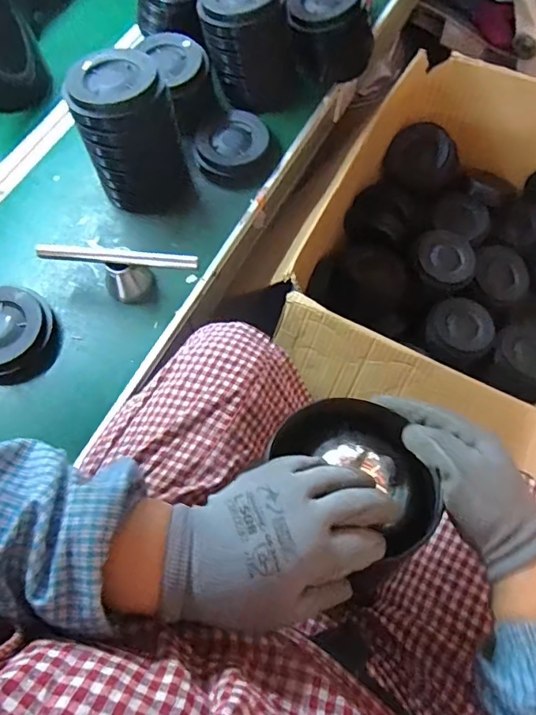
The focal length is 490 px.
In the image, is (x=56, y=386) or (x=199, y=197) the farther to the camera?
(x=199, y=197)

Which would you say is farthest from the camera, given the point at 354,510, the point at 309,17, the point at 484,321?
the point at 484,321

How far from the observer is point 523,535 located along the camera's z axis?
31.9 cm

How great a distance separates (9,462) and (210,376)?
24.7 cm

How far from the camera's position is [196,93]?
764 millimetres

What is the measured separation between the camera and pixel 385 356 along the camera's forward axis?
65.9cm

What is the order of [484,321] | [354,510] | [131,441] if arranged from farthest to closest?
[484,321] > [131,441] > [354,510]

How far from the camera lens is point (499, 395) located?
62.6 centimetres

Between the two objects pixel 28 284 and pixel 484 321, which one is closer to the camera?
pixel 28 284

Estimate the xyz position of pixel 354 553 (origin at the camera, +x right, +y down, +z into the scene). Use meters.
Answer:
(0.051, 0.114, 0.287)

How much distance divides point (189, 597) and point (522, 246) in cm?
102.7

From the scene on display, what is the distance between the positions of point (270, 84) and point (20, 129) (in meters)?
0.427

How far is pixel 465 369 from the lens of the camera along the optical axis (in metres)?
0.887

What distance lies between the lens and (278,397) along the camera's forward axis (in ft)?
1.813

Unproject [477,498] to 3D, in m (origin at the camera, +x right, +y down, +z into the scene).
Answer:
(0.139, 0.093, 0.326)

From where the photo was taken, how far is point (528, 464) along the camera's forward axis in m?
0.621

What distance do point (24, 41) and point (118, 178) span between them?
30.2 cm

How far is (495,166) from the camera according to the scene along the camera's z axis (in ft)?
3.464

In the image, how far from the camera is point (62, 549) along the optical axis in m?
0.257

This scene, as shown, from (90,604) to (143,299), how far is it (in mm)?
459

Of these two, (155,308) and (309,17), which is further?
(309,17)

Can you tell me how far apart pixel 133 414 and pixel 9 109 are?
2.008 feet

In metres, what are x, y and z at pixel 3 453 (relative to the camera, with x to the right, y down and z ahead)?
(-0.159, 0.058, 0.294)
